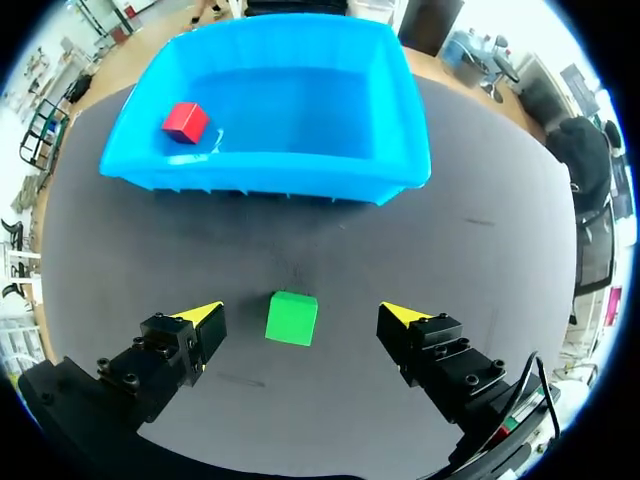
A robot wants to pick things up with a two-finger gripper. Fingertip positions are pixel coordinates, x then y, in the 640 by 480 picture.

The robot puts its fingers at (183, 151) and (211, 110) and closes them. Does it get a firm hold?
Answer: Yes

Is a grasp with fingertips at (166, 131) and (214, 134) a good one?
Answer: No

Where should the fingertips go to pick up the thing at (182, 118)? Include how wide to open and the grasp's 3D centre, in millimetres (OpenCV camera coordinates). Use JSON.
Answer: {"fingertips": [[173, 163], [207, 99]], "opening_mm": 77, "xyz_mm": [-115, -102, 164]}

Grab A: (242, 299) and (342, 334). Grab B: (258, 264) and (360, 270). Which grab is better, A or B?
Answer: A

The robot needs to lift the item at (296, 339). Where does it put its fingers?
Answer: [[258, 306], [328, 319]]

